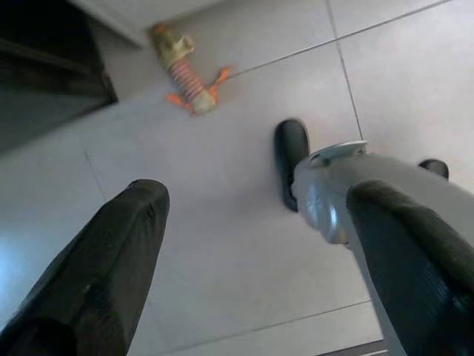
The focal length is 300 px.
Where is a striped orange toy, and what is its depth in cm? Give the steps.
Position in the image: (188, 75)
Opposite edges: (155, 48), (217, 100)
Size in the image = √((217 − 155)² + (100 − 48)²) = 81 px
Actual size ≈ 14.9 cm
Distance = focal length × actual size / size in the image = 300 × 14.9 / 81 = 55.2 cm
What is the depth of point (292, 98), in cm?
59.4
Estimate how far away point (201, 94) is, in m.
0.574
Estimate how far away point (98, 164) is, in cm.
65.3
